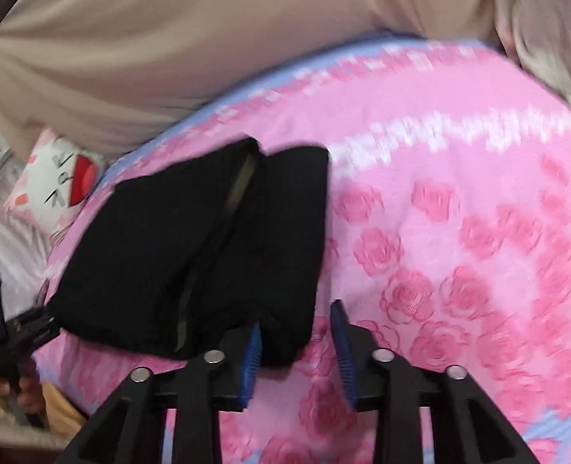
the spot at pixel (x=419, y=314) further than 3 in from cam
yes
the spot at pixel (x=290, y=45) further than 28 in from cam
no
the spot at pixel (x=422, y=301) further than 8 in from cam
no
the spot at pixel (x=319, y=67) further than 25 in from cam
no
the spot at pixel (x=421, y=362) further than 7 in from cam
no
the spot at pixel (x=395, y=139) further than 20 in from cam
no
